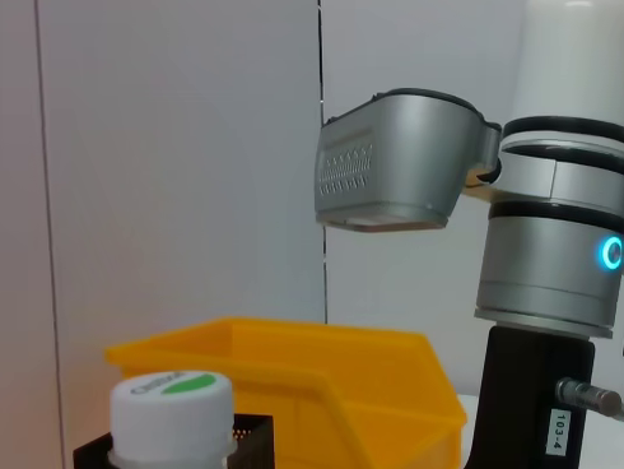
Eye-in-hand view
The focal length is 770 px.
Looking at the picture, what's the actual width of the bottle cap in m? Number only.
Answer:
0.032
